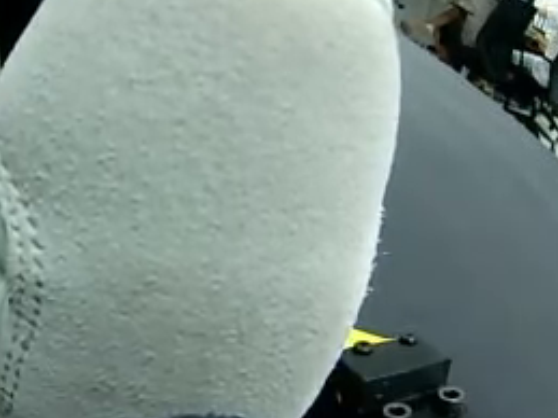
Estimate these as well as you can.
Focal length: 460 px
point (505,85) depth from viewpoint (centimetres):
320.8
line length point (227,371) to point (95,263) (centimetres):
2.3
point (59,216) to point (451,98) straight line (centimetres):
48.6
estimated depth of point (384,371) (centimetres):
8.0
